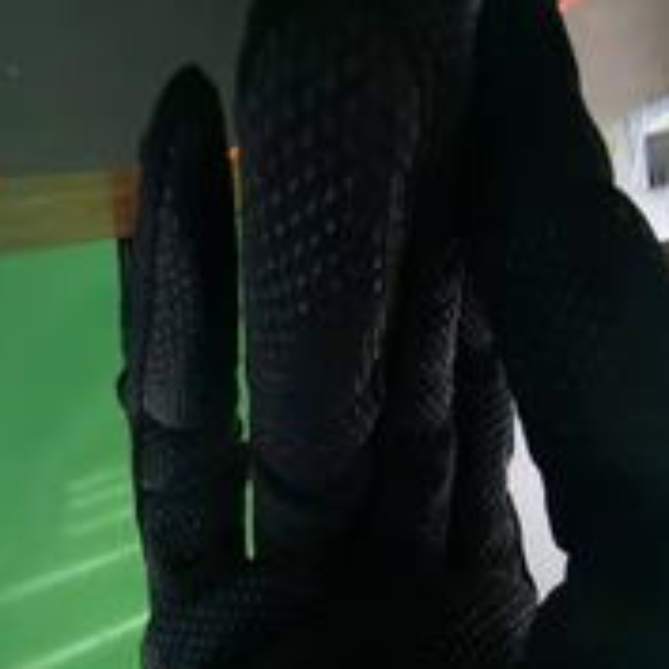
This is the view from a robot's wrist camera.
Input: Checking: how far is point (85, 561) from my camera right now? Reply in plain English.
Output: The range from the camera to point (85, 561) is 108 cm.
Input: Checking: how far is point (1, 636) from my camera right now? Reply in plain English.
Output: The range from the camera to point (1, 636) is 102 cm.
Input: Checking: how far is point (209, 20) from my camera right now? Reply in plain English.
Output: The range from the camera to point (209, 20) is 17 cm.
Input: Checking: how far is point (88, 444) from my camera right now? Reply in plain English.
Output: The range from the camera to point (88, 444) is 108 cm.
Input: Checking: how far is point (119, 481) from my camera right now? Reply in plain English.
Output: The range from the camera to point (119, 481) is 110 cm.
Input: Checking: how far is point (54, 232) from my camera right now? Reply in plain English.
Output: The range from the camera to point (54, 232) is 32 cm.
